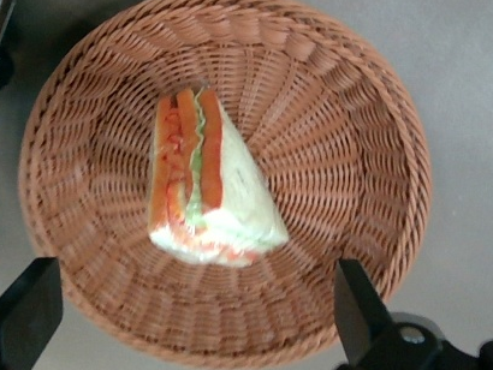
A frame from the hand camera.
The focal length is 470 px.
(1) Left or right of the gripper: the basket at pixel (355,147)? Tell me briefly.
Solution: Confirmed: right.
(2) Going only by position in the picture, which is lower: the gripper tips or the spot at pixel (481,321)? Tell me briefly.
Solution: In the picture, the spot at pixel (481,321) appears lower than the gripper tips.
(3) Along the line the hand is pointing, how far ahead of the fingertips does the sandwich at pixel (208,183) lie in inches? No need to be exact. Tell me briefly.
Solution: About 4 in, forward only.
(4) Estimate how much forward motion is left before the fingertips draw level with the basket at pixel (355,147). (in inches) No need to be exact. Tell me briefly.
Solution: 8 in along the approach axis.
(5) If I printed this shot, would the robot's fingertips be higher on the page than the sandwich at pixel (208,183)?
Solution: No.
